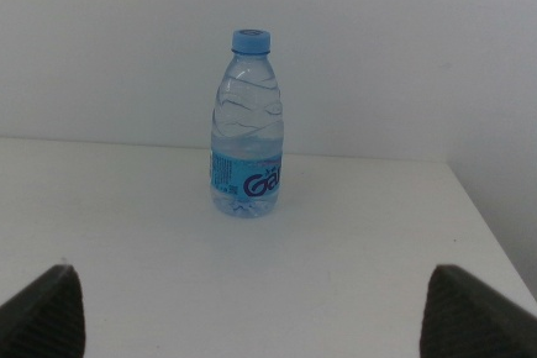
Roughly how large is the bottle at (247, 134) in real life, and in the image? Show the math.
Actual span: about 16.6 cm
Opposite edges: (244, 216), (251, 30)
Span in pixels = sqrt((251 - 244)^2 + (216 - 30)^2) = 186 px
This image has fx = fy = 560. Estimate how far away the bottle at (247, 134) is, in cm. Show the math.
Distance = focal length * actual span / span in pixels = 560 * 16.6 / 186 = 50.0 cm
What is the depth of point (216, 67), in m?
0.61
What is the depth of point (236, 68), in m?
0.48
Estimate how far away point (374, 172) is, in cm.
62.0
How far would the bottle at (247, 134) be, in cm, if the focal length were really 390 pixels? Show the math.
Distance = focal length * actual span / span in pixels = 390 * 16.6 / 186 = 34.8 cm
